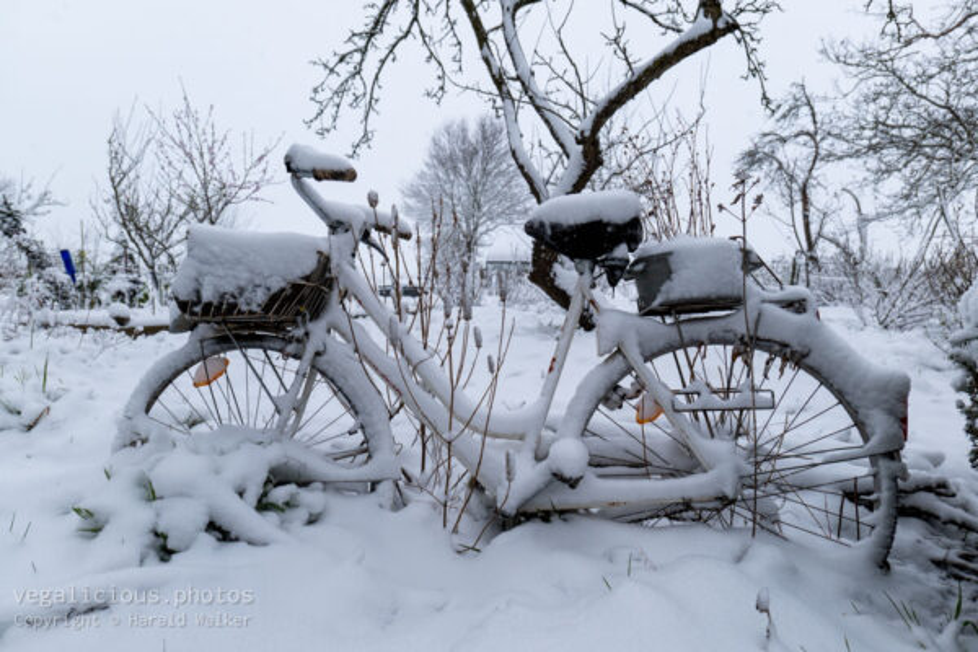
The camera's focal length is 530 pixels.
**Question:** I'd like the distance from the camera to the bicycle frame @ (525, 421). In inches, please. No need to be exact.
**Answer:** ~47 inches

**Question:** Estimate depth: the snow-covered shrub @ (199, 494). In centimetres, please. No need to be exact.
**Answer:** ~108 centimetres

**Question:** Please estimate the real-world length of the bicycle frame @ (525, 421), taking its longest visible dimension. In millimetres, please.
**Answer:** ~1005 millimetres

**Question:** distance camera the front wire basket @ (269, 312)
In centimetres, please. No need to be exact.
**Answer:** ~116 centimetres

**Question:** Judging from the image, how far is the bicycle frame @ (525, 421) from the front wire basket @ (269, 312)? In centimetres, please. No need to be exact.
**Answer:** ~61 centimetres

